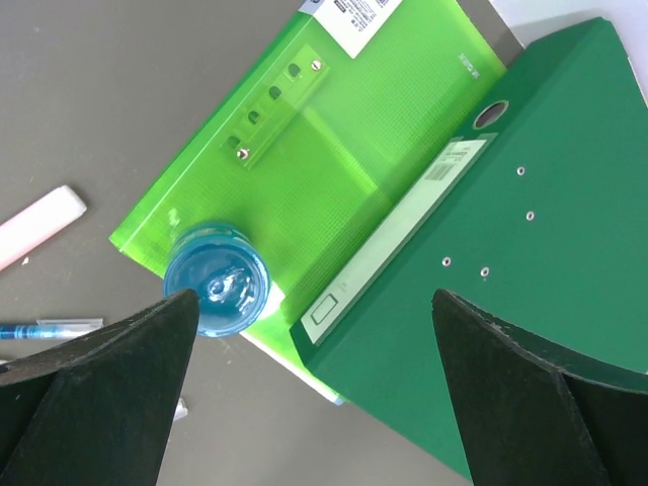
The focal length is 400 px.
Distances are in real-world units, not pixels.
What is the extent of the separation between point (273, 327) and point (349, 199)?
0.406ft

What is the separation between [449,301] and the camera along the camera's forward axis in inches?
5.24

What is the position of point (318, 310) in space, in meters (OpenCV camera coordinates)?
(-0.004, 0.049, 0.304)

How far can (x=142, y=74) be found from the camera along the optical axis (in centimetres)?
27.9

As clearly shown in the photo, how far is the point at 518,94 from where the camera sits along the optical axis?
11.30 inches

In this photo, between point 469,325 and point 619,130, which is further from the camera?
point 619,130

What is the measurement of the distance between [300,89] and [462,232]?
0.524 ft

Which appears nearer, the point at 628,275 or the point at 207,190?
the point at 207,190

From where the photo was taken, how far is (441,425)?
0.298m

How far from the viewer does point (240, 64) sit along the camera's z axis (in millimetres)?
294

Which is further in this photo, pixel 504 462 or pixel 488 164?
pixel 488 164

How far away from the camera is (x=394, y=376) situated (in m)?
0.278

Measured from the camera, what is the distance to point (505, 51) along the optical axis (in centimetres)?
34.3

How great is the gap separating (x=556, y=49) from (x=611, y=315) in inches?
8.62

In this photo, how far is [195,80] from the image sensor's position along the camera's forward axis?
28.8cm

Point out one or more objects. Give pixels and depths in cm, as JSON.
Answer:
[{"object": "round blue disc", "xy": [216, 278], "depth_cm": 24.1}, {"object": "light-green flat board", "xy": [304, 151], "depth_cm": 31.1}, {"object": "dark-green binder", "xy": [507, 253], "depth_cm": 28.6}]

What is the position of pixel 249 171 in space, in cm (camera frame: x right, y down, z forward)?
(-5.7, -5.7, 30.3)

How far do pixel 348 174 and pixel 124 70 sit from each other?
0.591 feet
